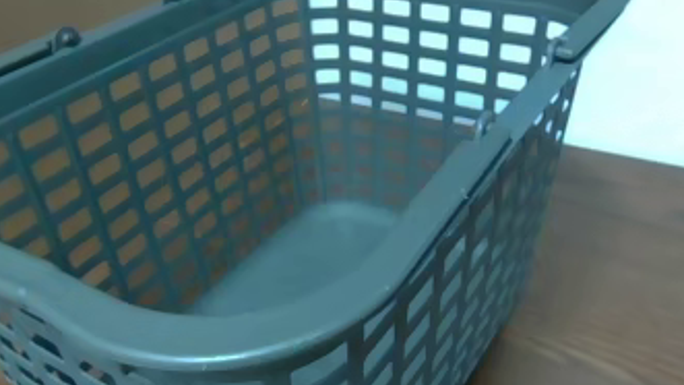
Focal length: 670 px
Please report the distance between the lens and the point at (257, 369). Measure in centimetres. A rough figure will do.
about 19 cm

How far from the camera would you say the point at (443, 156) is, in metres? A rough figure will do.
about 0.60 m

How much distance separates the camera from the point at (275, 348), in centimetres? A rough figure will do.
about 19 cm

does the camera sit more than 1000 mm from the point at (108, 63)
no

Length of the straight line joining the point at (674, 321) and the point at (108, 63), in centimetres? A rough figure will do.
about 49 cm

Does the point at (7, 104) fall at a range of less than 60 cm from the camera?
yes

